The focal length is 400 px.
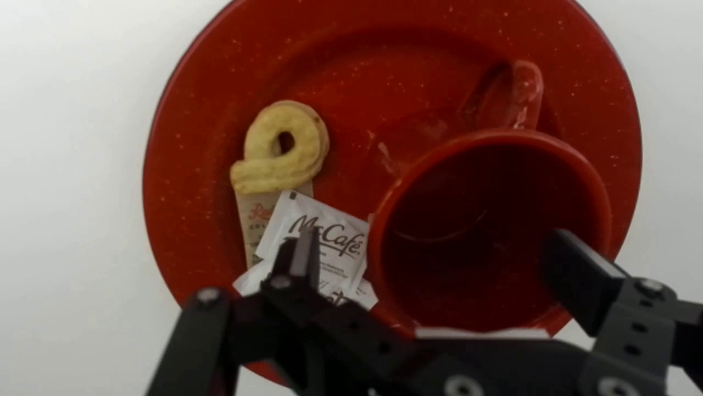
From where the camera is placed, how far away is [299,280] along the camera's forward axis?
0.386ft

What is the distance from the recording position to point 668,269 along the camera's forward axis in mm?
273

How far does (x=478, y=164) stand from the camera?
22.5 cm

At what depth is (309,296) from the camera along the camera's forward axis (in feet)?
0.361

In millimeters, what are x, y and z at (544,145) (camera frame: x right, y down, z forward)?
(74, -21, 155)

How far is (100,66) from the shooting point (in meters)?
0.204

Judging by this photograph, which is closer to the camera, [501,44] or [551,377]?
[551,377]

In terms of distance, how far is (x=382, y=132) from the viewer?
0.222 metres

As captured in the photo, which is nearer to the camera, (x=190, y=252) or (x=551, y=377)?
(x=551, y=377)

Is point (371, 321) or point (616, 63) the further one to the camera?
point (616, 63)

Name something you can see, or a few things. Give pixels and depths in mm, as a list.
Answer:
- paper packets (336,249): 230 mm
- looped biscuit (278,167): 206 mm
- handle (526,95): 196 mm
- cup (478,220): 238 mm
- plate (189,165): 210 mm

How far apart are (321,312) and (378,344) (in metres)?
0.018

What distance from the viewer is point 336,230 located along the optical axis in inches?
8.97

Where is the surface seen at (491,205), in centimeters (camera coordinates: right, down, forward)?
(8.0, 0.4, 23.1)

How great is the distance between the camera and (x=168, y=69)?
20.6 cm

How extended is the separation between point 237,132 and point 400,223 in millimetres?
104

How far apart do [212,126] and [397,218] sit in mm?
113

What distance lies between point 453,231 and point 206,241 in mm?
143
